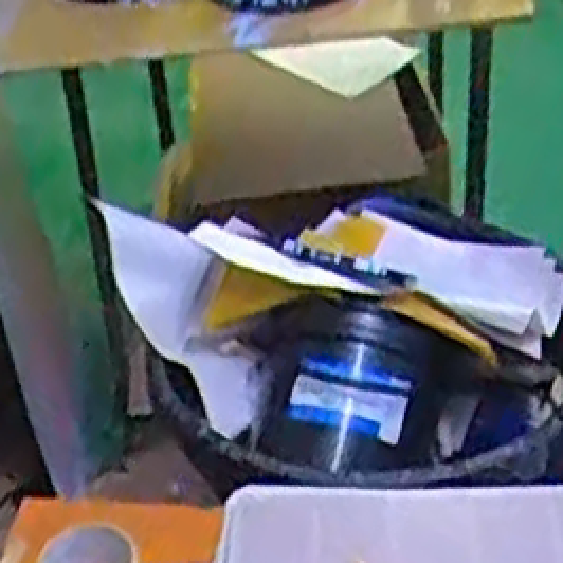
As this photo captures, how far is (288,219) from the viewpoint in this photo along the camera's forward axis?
170.4cm

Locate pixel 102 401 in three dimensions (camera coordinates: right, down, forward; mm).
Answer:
(-300, 200, 2096)

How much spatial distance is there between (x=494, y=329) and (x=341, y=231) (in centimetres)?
34.9

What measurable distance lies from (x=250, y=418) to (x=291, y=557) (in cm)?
45.3

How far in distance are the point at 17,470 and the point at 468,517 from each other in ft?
3.39

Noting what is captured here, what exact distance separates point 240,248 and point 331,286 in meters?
0.12

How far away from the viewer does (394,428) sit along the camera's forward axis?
131.1 cm

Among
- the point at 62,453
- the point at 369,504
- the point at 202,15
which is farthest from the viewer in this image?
the point at 62,453

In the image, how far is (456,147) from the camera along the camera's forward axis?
2482 mm

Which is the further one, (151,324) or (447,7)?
(447,7)

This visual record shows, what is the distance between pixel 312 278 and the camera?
135.4cm

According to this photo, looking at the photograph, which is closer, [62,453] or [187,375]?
[187,375]

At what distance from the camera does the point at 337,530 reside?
104.6 cm

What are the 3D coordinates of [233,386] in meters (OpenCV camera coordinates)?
(-0.054, 0.119, 1.429)

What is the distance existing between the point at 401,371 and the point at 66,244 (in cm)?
86.7

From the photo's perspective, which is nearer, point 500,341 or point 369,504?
point 369,504

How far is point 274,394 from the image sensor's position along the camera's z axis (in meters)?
1.42

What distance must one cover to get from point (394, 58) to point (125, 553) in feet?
4.71

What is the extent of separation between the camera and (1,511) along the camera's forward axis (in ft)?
6.37

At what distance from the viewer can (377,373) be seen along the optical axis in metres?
1.33

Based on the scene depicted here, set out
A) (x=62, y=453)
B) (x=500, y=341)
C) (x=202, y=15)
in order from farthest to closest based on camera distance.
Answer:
(x=62, y=453) → (x=202, y=15) → (x=500, y=341)

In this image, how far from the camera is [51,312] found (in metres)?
2.08

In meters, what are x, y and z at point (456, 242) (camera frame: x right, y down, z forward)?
(0.212, -0.046, 1.563)
